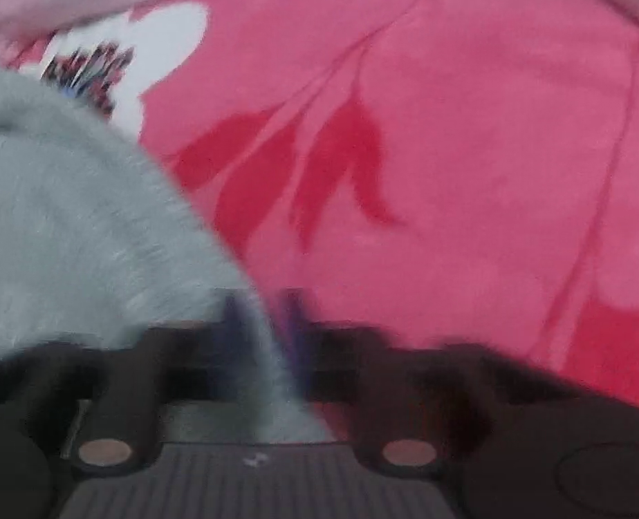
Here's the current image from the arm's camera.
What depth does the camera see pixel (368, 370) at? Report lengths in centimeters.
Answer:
8.5 cm
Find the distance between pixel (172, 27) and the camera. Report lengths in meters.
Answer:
0.335 m
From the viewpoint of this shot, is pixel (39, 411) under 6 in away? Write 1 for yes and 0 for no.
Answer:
1
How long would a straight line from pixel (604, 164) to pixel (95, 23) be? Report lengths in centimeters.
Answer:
39.8 cm
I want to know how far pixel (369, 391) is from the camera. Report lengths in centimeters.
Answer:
7.8 cm
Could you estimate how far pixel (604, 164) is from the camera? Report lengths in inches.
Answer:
7.1 in
